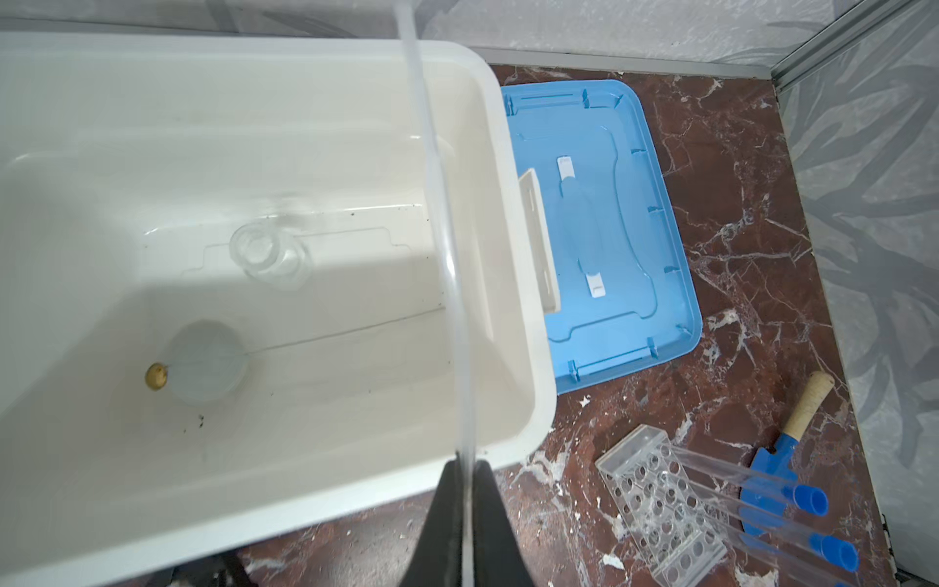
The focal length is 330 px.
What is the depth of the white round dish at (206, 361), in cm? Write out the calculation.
True size: about 6.3 cm
Opposite edges: (182, 329), (224, 396)
Apparent size = sqrt((224 - 182)^2 + (396 - 329)^2) = 79 px
Distance from the camera = focal length * true size / apparent size = 330 * 6.3 / 79 = 26.3 cm
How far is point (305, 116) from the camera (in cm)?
22.5
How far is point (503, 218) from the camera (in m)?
0.20
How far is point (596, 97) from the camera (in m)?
0.43
